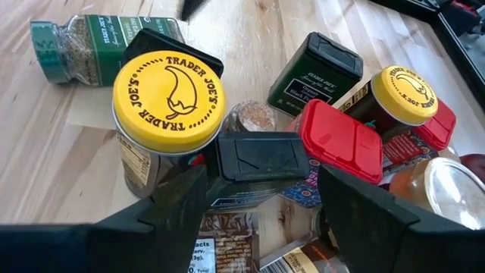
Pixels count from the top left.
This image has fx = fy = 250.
If you swept your gaze across the photo from one side edge to the other, which edge, left or right, should you start from to reach the green-lidded jar at (79, 48) as late as possible?
Right.
A person faces the camera. To push the green-lidded jar at (79, 48) toward the yellow-lidded jar at (169, 98), which way should they slide it, their right or left?
Left.
Which of the brown packet at (226, 249) or the yellow-lidded jar at (169, 98) sits with a smaller gap to the image's upper border?
The yellow-lidded jar.
In a re-render with exponential distance fog, which would show stronger contrast, the green-lidded jar at (79, 48) or the yellow-lidded jar at (169, 98)?
The yellow-lidded jar.
Say someone nudges the red-lidded container at (414, 146) straight toward the middle of the picture. Would it slide left or right?
Left.
